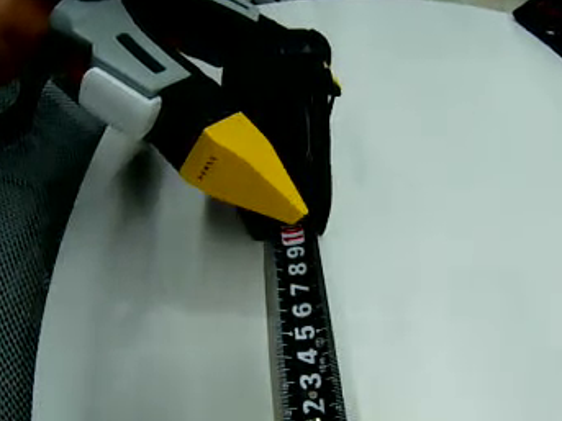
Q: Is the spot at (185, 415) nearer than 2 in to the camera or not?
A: No.
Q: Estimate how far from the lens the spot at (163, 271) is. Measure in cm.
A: I'd estimate 17.2 cm.
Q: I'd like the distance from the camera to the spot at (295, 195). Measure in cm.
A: 13.9 cm, roughly.
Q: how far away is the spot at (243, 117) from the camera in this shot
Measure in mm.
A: About 137 mm.
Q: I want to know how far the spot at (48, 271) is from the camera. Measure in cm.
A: Its depth is about 19.9 cm.
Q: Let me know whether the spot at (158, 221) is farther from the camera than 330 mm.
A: No.
